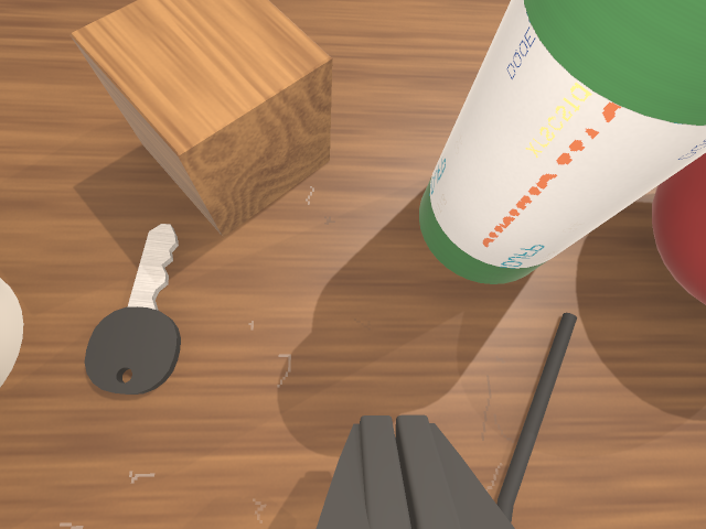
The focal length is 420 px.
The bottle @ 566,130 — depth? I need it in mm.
66

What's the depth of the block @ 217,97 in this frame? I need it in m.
0.092

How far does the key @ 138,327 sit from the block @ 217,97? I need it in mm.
64

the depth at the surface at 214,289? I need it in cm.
12.1

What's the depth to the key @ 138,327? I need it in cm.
11.3

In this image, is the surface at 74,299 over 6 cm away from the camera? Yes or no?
Yes

